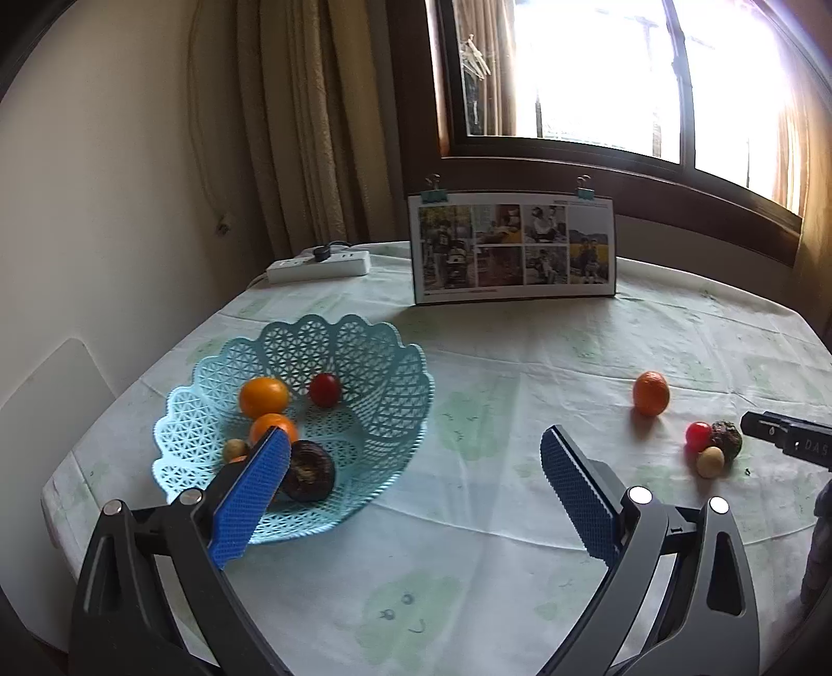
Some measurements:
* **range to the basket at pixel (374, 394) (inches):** 10
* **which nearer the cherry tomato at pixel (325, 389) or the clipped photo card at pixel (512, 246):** cherry tomato
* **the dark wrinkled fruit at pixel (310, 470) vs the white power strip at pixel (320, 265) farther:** white power strip
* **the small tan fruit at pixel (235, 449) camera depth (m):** 0.20
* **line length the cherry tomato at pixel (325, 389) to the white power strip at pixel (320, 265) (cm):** 31
